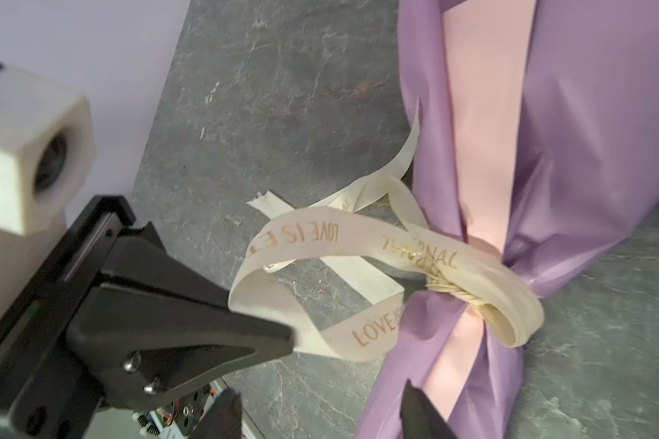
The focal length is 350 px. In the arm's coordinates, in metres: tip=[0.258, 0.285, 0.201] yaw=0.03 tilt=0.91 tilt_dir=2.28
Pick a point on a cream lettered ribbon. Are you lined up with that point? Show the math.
Cream lettered ribbon: pixel (303, 239)
Where the gripper would land if lowered straight down: (465, 342)
Gap right in the picture ≈ -0.043 m
Gap up in the picture ≈ 0.050 m
Picture right, in the arm's axes = (cos(yaw), sin(yaw)) = (cos(0.03), sin(0.03)) = (1.000, 0.030)
Picture up, in the arm's axes = (-sin(yaw), cos(yaw)) = (-0.030, 1.000)
Move = gap right · picture right + gap up · picture up = -0.043 · (1.000, 0.030) + 0.050 · (-0.030, 1.000) = (-0.044, 0.049) m
Goal = tip + move = (0.258, 0.285) + (-0.044, 0.049) = (0.214, 0.334) m
Distance to move = √((-0.044)² + 0.049²) = 0.066 m
Lined up (within 0.02 m)? 0.066 ≥ 0.02, so no
